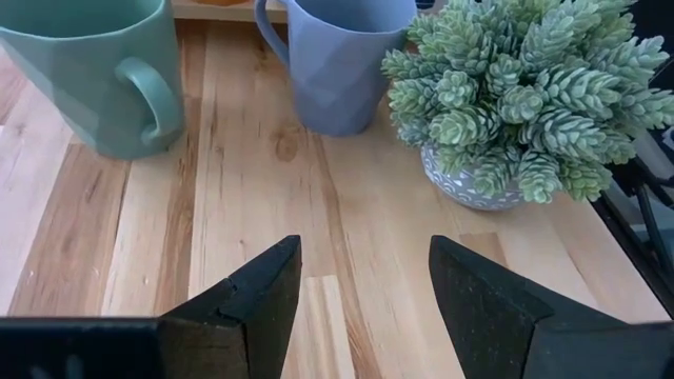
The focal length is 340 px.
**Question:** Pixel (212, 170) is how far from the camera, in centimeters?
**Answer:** 24.9

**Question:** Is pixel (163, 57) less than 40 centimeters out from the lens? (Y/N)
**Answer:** Y

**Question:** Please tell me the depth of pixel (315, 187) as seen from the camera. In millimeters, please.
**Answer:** 254

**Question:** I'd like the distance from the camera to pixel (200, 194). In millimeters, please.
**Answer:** 236

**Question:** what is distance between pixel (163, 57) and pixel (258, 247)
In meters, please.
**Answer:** 0.128

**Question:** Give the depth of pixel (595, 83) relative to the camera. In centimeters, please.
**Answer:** 15.6

